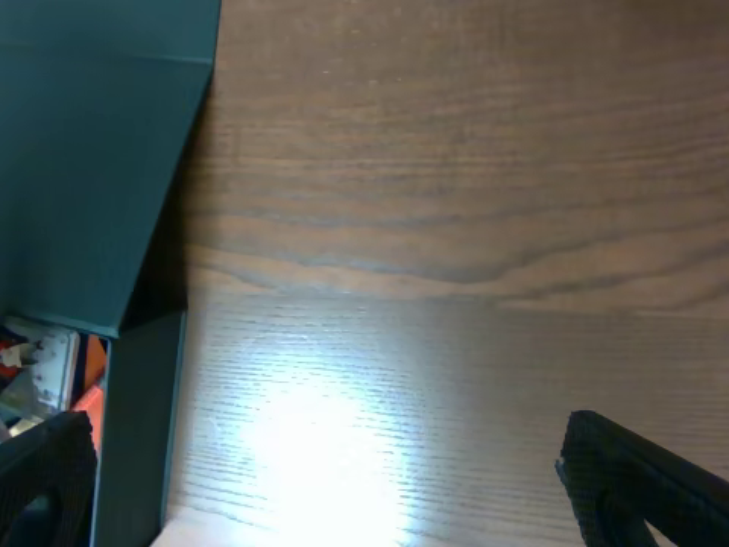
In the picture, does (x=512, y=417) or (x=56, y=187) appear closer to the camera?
(x=56, y=187)

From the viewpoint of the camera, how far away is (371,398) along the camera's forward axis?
0.327m

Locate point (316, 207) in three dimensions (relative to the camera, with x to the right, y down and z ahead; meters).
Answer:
(-0.031, -0.042, 0.315)

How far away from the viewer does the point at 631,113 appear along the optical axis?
28.3cm

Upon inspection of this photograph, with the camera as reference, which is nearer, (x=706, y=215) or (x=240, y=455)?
(x=706, y=215)

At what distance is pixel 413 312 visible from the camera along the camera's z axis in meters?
0.316

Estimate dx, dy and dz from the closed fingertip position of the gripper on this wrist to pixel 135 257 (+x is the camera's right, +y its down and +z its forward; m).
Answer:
(-0.119, -0.043, 0.169)

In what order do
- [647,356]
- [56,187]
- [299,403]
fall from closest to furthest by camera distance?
[56,187]
[647,356]
[299,403]

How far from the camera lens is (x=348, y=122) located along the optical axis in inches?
11.99

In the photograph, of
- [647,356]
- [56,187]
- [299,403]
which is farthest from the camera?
[299,403]

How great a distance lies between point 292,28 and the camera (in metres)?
0.301

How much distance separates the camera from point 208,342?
1.111 feet

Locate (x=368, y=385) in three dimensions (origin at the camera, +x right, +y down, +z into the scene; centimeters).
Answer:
(0.2, 7.3, 32.6)

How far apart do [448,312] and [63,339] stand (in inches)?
10.33

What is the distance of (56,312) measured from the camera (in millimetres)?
256

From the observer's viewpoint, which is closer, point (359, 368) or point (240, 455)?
point (359, 368)

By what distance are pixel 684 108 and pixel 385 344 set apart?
0.213 m

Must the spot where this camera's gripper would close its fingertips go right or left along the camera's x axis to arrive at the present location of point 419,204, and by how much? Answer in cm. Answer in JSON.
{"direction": "right", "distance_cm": 4.1}

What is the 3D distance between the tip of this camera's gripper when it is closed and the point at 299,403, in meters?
0.249

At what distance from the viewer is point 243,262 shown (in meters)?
0.327

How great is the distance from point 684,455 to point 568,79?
22.9 cm

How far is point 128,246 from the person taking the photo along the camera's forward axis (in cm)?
26.5

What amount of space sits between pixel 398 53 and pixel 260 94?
0.293 ft

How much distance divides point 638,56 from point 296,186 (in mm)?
205

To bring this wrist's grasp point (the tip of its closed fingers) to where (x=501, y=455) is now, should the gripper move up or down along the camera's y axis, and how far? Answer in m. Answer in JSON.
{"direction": "down", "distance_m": 0.081}

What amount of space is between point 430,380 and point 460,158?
0.139 metres

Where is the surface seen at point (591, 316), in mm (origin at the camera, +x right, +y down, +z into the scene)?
(133, 25, 301)
